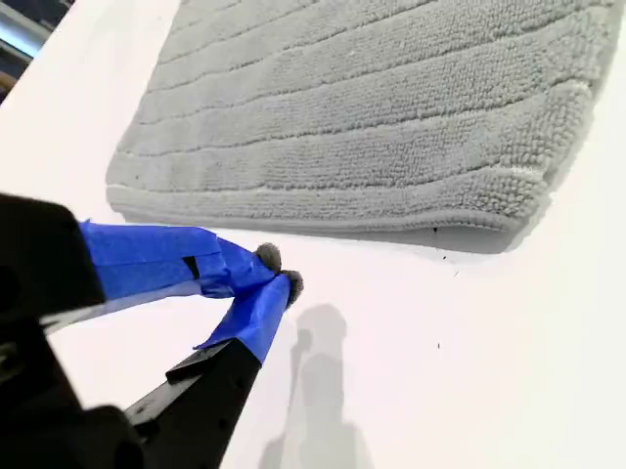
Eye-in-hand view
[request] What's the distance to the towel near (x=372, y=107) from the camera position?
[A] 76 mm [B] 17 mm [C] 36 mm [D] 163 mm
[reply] D
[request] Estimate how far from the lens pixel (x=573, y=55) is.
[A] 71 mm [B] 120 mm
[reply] B
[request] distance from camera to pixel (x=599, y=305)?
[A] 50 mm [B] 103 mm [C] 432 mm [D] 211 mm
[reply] B
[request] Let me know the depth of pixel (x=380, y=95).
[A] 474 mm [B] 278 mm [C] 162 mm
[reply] C
